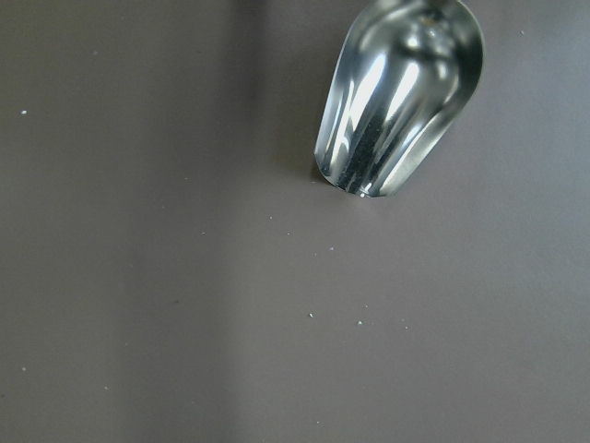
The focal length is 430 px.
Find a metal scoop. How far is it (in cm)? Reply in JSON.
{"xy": [408, 68], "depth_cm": 30.3}
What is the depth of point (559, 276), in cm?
34.3
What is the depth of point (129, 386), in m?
0.34
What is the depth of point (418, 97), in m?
0.31
